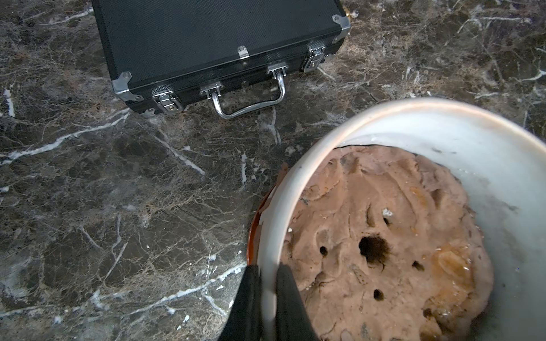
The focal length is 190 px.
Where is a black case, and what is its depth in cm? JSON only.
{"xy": [184, 50], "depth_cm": 22.1}
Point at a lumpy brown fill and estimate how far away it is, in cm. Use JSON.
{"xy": [385, 256], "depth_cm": 14.1}
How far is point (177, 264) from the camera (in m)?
0.24
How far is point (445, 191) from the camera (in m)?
0.15
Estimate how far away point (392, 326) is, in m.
0.13
